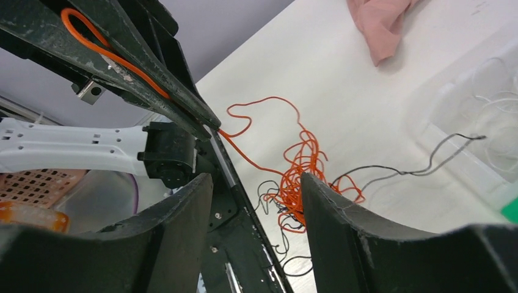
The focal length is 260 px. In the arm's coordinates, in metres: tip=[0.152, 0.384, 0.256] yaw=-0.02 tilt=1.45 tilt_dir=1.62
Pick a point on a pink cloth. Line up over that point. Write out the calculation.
Pink cloth: pixel (376, 14)
Where the gripper would land: (348, 248)
Offset right in the image ≈ 0.114 m
Offset up in the image ≈ 0.327 m
Image right, in the arm's axes = (cos(yaw), sin(yaw)) = (cos(-0.02), sin(-0.02)) = (1.000, -0.020)
Image up, in the arm's axes = (-sin(yaw), cos(yaw)) = (0.020, 1.000)
Move = offset right · image right + offset up · image up = 0.114 · (1.000, -0.020) + 0.327 · (0.020, 1.000) = (0.121, 0.325) m
Goal = tip + move = (0.152, 0.384) + (0.121, 0.325) = (0.273, 0.709) m
Length of the move = √(0.121² + 0.325²) = 0.347 m
Lined up to begin with (within 0.02 m)? 0.347 ≥ 0.02, so no
